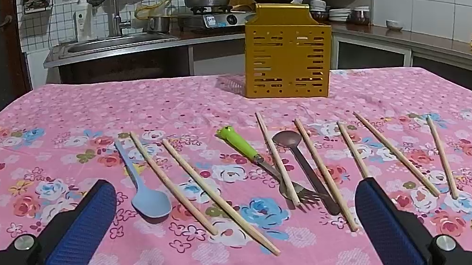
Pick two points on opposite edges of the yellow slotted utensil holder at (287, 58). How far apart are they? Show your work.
Physical size ≈ 15.3 cm
Edge pixels: (245, 50), (331, 50)
Apparent size = 331 - 245 = 86 px
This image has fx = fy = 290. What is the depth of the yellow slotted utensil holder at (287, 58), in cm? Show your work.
Depth = focal length × physical size / apparent size = 290 × 15.3 / 86 = 51.6 cm
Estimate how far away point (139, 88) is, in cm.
58.1
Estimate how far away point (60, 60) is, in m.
0.942
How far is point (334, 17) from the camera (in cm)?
207.8
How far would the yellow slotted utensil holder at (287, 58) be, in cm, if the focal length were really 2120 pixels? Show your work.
Depth = focal length × physical size / apparent size = 2120 × 15.3 / 86 = 377.2 cm
